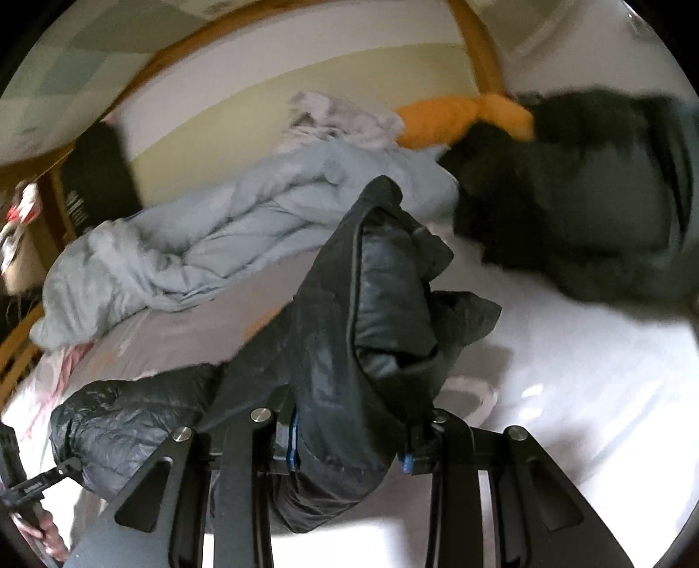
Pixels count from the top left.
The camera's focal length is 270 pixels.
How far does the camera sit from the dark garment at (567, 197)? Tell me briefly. Estimated at 6.4 in.
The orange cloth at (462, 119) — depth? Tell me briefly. It's about 24.0 in away.
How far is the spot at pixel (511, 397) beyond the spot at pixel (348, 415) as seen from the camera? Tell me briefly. Something like 4.5 in.
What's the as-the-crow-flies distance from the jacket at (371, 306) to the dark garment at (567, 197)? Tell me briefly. Approximately 8.6 in.
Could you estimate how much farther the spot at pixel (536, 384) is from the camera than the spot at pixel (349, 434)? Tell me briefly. Looks like 4.4 in.
